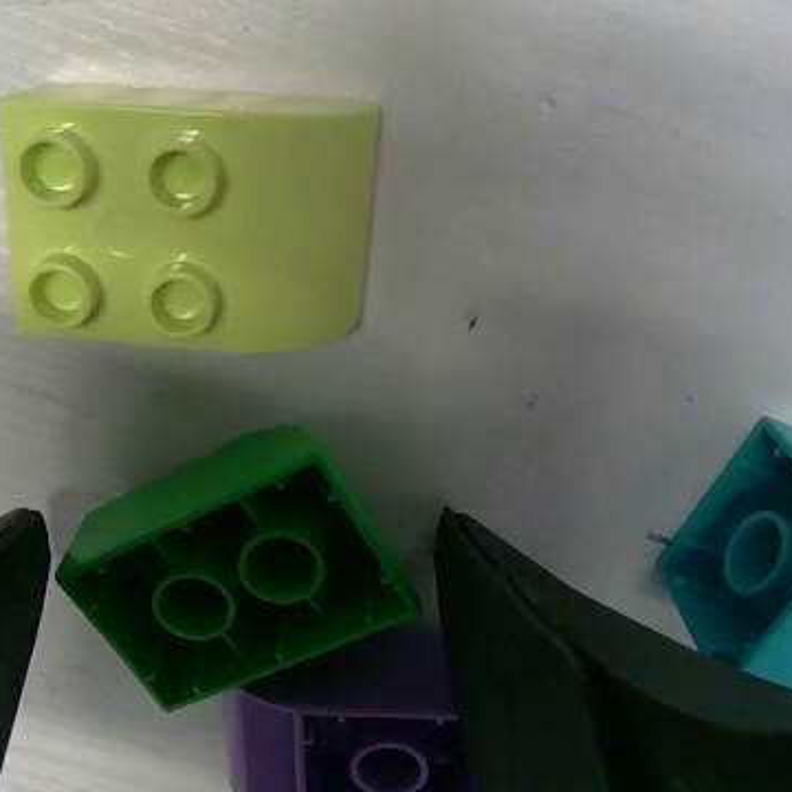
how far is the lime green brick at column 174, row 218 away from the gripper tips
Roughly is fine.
roughly 6 centimetres
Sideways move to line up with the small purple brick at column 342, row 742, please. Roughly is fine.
2 centimetres to the right
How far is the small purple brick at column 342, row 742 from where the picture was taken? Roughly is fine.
roughly 15 centimetres
